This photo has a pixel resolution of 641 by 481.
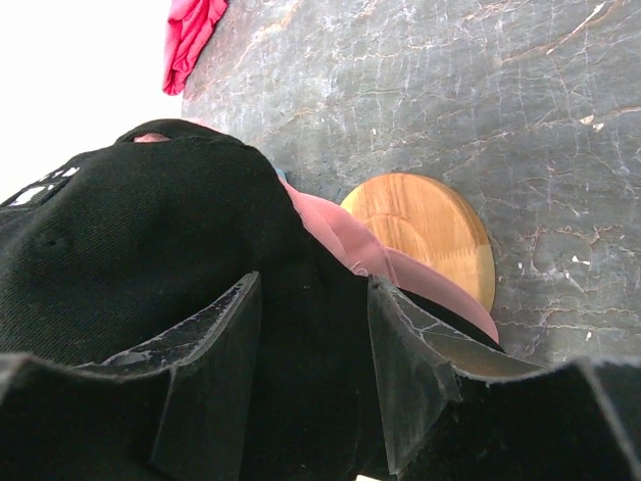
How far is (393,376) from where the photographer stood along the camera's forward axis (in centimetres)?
9.7

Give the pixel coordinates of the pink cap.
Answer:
(370, 251)

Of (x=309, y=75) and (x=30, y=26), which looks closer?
(x=309, y=75)

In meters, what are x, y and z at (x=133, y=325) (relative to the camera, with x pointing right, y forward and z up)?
(-0.058, 0.122, -0.026)

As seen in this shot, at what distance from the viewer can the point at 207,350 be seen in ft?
0.26

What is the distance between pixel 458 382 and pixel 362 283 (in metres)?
0.12

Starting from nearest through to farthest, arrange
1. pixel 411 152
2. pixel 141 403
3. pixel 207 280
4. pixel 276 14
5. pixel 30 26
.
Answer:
pixel 141 403
pixel 207 280
pixel 411 152
pixel 276 14
pixel 30 26

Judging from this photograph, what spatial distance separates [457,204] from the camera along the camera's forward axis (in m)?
0.26

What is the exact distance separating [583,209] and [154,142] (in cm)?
22.7

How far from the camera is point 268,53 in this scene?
47.2cm

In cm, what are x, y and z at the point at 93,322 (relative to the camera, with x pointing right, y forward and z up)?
(-6.8, 11.8, -2.5)

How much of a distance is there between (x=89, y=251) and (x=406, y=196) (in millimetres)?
218

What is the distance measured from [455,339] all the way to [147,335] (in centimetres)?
9.2

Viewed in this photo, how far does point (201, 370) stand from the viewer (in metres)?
0.07

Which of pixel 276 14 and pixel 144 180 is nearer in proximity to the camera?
pixel 144 180

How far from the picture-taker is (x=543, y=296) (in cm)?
24.1

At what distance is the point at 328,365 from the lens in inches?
5.83

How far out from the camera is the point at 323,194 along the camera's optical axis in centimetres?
39.8
